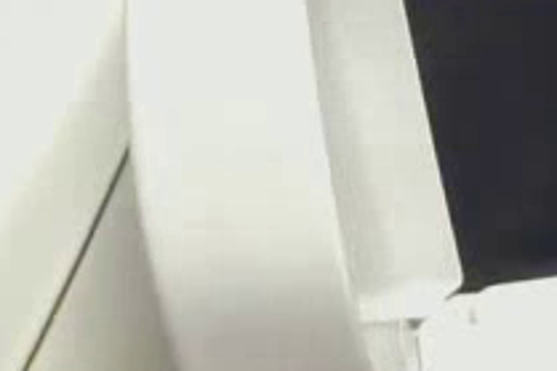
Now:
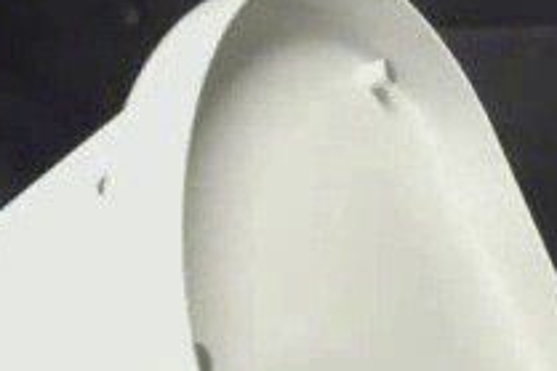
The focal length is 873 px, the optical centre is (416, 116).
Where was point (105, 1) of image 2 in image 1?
out of view
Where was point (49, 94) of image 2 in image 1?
out of view
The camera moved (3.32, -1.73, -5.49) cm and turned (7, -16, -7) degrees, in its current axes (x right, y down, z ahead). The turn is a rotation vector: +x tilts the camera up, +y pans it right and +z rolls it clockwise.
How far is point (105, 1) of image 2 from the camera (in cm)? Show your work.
In image 1: out of view, so can't triangulate
Estimated depth ≈ 80.3 cm
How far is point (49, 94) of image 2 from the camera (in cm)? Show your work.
In image 1: out of view, so can't triangulate
Estimated depth ≈ 86.2 cm
